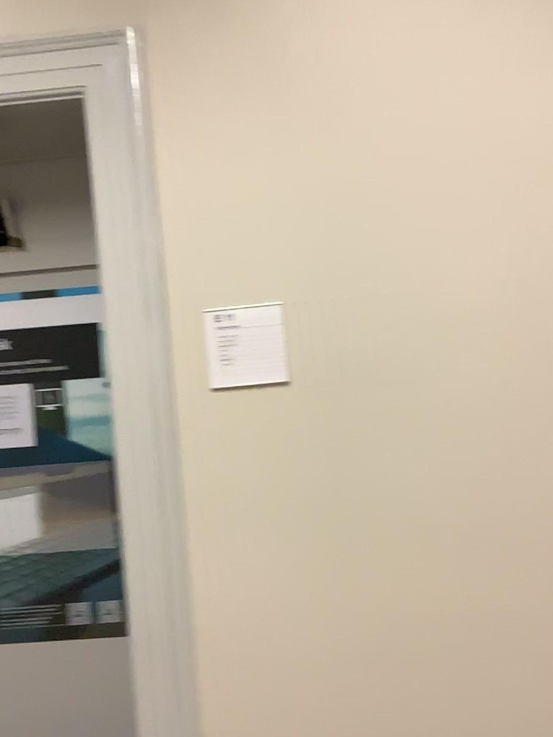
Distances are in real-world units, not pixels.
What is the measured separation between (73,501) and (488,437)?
57.4 inches

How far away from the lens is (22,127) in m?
2.87

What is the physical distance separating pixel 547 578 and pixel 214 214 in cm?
129

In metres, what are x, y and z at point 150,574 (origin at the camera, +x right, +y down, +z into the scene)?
(-0.33, 0.54, 2.55)

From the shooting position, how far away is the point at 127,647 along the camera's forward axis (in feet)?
8.97

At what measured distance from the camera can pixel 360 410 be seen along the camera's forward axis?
2.56 m

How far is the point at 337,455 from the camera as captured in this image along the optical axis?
8.41 feet

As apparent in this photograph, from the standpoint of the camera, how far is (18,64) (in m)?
2.58

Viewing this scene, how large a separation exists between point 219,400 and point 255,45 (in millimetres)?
956

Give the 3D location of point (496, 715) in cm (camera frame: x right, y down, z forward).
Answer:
(57, 90, 253)

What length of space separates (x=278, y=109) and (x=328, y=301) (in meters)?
0.53

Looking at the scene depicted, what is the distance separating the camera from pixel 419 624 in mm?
2547

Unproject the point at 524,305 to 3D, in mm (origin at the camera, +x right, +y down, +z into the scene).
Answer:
(645, -165, 2528)

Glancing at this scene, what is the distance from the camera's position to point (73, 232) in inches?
127

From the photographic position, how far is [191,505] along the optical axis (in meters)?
2.59

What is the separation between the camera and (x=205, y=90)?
2.59m
